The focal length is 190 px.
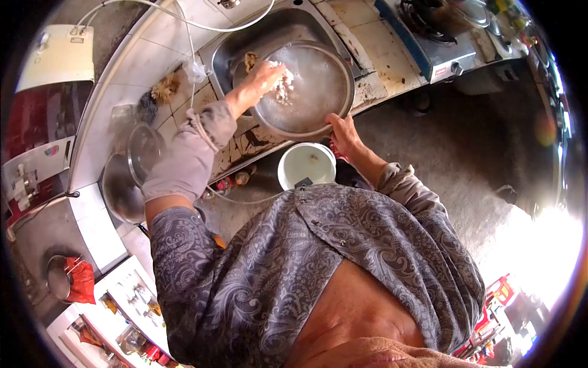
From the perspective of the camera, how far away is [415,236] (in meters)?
0.205

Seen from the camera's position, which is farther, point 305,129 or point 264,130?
point 264,130

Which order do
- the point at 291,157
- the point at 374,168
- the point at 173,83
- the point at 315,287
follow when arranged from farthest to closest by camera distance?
the point at 291,157
the point at 173,83
the point at 374,168
the point at 315,287

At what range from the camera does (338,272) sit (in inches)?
7.13

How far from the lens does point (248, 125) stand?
0.536 metres

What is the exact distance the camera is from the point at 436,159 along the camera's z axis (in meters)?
1.133

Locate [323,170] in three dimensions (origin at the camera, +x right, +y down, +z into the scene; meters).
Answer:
(0.208, -0.063, 1.223)

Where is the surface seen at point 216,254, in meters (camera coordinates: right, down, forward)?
(-0.095, 0.094, 0.215)

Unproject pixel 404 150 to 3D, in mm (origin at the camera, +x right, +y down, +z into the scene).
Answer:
(813, -215, 1177)

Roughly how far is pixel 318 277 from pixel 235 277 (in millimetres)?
87

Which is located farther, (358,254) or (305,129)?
(305,129)

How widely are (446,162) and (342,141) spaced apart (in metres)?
1.313

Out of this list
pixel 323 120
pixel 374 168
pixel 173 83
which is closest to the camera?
pixel 374 168

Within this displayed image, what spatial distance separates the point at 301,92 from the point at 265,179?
1.028m

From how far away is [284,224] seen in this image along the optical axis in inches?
10.18

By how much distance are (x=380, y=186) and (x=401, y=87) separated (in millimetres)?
422

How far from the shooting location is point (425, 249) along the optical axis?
0.185m

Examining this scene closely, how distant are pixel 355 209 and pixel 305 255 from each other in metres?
0.114

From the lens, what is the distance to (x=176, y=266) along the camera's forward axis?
0.166 m

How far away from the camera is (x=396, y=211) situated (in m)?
0.247

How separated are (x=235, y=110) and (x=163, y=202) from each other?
0.189 meters

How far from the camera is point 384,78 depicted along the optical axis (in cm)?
52.9

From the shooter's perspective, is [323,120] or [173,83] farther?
[173,83]
